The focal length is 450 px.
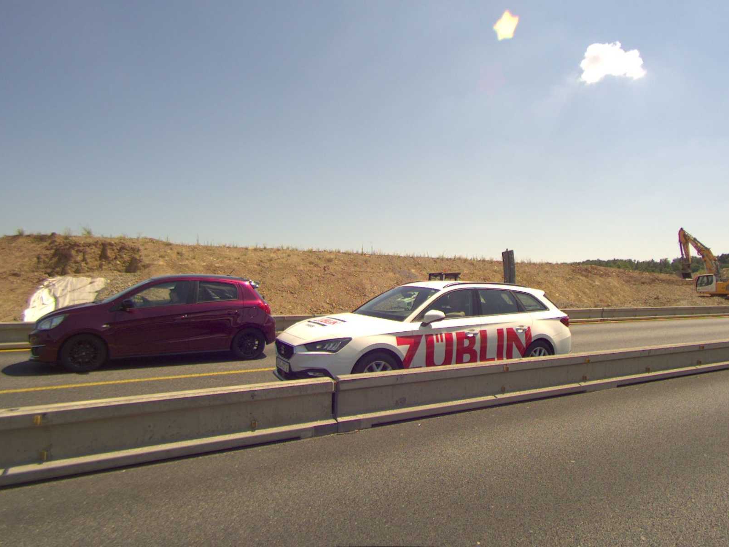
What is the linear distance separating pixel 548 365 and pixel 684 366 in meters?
3.23

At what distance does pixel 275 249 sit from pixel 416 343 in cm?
3856

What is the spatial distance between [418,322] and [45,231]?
44.9m

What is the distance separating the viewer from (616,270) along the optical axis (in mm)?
63949

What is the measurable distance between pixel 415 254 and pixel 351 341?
45529 millimetres

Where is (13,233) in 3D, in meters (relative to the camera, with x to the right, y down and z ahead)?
(-30.69, -3.37, 41.08)

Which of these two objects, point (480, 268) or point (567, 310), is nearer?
point (567, 310)

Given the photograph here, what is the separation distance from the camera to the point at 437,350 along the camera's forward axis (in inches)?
222

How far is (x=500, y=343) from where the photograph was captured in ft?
19.9

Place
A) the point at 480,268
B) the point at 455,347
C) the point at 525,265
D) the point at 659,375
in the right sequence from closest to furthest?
the point at 455,347, the point at 659,375, the point at 480,268, the point at 525,265

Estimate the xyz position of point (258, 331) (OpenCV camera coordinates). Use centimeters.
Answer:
(-190, 100, 818)

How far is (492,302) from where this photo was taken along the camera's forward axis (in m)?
6.52

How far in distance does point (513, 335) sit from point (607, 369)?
1.55 meters

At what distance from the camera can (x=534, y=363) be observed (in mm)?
5667

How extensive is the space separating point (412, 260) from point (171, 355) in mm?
42197

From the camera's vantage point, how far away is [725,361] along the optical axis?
7850 millimetres

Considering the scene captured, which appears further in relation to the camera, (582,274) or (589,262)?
(589,262)

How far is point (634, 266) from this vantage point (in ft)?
223

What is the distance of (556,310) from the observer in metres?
6.72

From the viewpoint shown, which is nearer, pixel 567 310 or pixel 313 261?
pixel 567 310

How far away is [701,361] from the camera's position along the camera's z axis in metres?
7.37

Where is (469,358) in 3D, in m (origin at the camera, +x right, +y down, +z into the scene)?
(1.39, 1.07, 5.85)

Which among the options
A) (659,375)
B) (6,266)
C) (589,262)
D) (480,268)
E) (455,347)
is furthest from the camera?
(589,262)
